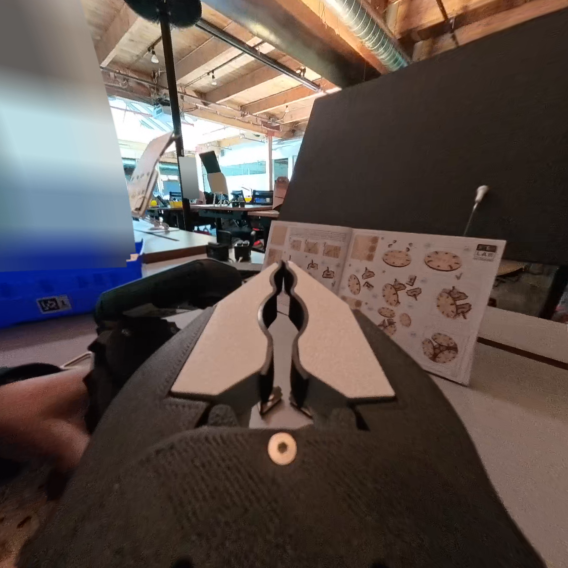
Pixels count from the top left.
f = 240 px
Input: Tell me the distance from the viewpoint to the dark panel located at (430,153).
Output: Around 336 mm
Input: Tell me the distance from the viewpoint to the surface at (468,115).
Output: Around 313 mm
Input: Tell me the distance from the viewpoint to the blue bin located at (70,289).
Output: Around 407 mm
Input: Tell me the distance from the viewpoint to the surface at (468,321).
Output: Around 276 mm
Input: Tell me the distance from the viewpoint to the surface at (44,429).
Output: Around 153 mm
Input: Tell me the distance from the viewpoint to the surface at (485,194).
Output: Around 290 mm
